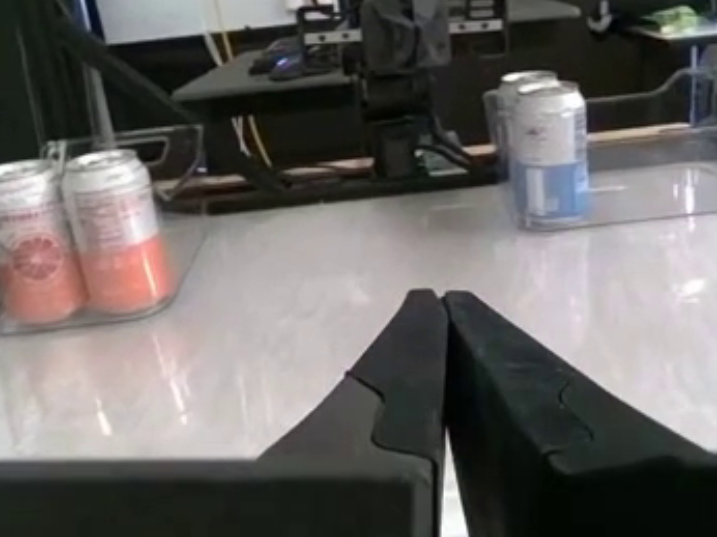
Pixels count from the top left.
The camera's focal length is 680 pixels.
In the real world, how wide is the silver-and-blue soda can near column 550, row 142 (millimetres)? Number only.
68
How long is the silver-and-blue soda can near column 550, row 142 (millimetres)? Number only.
128
